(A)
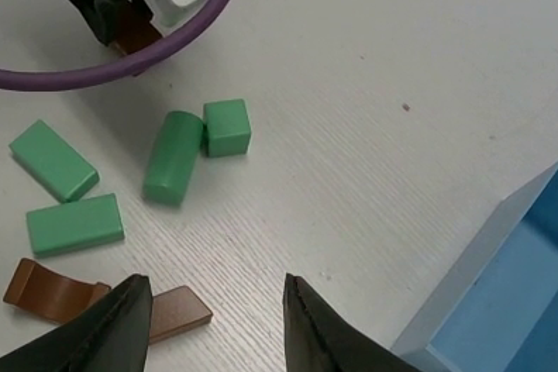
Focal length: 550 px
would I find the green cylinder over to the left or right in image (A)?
left
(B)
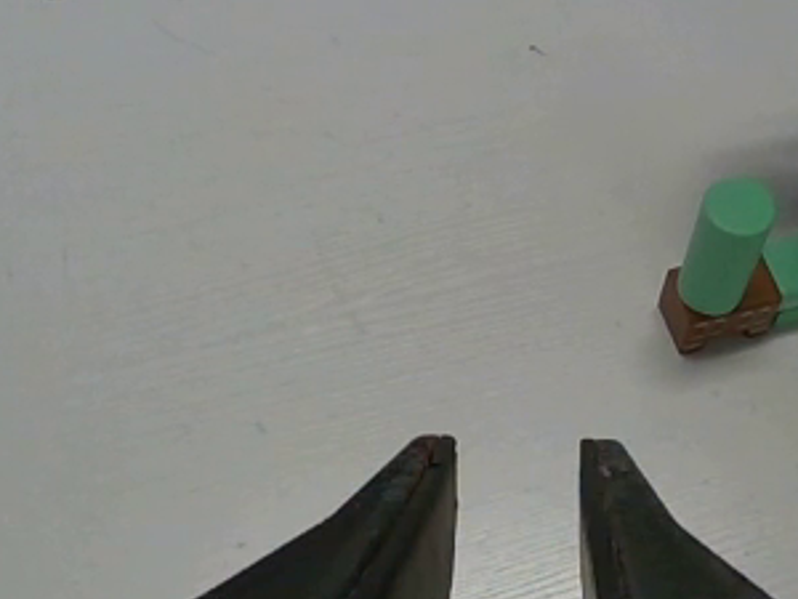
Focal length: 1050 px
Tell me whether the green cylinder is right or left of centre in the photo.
right
